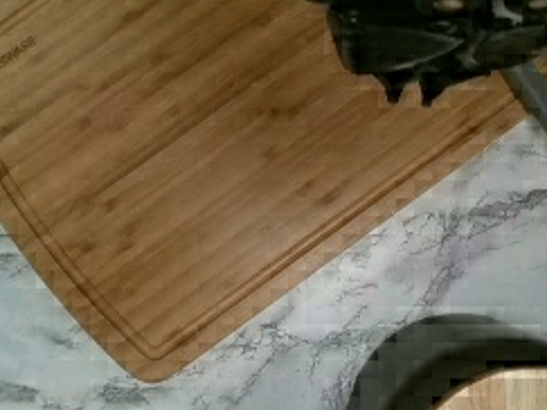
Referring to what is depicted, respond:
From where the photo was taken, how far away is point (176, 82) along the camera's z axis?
0.504 m

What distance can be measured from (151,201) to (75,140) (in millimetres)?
70

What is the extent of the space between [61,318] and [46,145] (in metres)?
0.125

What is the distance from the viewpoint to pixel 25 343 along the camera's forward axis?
1.651 feet

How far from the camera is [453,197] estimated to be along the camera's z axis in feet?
1.675

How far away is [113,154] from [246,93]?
0.344 feet

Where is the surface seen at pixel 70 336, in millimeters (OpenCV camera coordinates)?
(-145, 95, 503)

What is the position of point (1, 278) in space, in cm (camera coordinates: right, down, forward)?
(-19.6, 5.3, 50.5)

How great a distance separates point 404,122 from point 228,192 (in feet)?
0.445

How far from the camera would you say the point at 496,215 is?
50.8 cm

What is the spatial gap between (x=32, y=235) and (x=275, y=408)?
0.706 feet

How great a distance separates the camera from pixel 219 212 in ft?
1.637

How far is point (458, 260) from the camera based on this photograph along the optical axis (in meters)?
0.507

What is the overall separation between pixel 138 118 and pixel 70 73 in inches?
2.31

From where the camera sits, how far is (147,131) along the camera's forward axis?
0.502 m

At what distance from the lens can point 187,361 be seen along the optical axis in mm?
499

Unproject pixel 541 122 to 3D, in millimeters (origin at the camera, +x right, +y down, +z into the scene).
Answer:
(186, -57, 479)

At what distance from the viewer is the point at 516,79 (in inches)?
18.95
